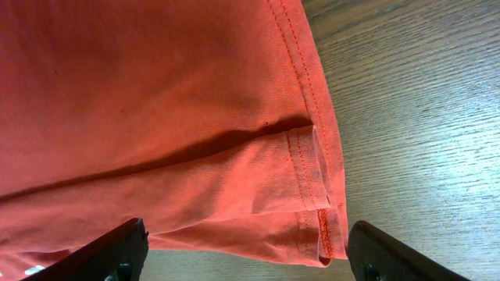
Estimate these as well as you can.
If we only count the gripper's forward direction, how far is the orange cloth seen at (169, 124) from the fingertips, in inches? 3.7 in.
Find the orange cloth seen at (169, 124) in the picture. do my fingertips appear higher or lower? Lower.
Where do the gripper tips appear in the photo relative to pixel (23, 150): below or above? Below.
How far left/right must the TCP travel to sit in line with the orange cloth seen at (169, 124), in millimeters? 56 mm to the left.
